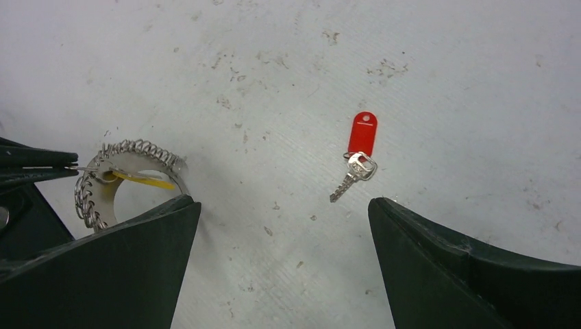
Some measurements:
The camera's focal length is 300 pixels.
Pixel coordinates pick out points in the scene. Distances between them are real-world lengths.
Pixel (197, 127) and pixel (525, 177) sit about 31 cm from each other.
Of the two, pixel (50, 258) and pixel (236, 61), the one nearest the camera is pixel (50, 258).
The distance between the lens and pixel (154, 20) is 38 cm.
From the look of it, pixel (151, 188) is 32 cm from the camera.
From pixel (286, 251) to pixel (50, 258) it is 22 cm.
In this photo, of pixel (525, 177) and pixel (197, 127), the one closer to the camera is pixel (525, 177).
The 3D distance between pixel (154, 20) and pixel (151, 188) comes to 22 cm.
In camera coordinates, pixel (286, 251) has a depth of 27 cm.
